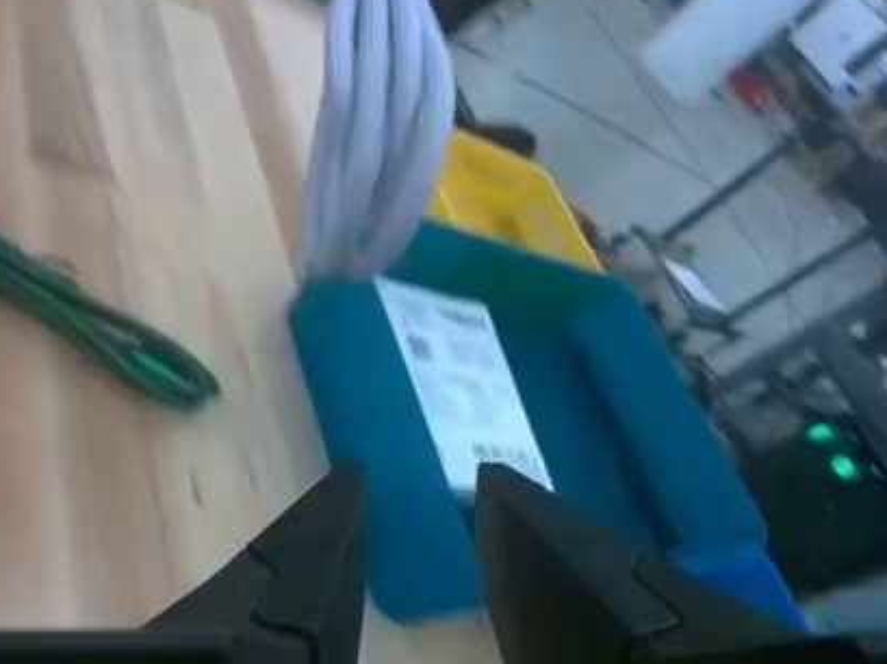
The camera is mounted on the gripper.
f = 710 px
end effector approach offset of the white label seen at column 443, row 326: 25.5 cm.
the white label seen at column 443, row 326 left-right relation to gripper: Right.
